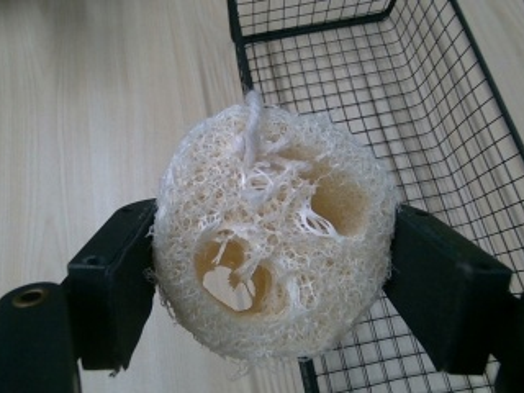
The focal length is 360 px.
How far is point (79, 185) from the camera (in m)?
0.294
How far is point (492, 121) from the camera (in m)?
0.279
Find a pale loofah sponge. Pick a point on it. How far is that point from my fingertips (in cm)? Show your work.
Where the fingertips would meet: pixel (261, 217), depth ≈ 11.2 cm
Pale loofah sponge: pixel (274, 230), depth ≈ 7.1 cm
Ahead = object depth - fingertip depth = 7.1 - 11.2 = -4.1 cm
Right of the fingertips ≈ -0.1 cm
Down from the fingertips ≈ 0.0 cm
Total distance = √(ahead² + right² + down²) = √((-4.1)² + (-0.1)² + 0.0²) = 4.1 cm
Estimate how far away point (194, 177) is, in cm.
6.9
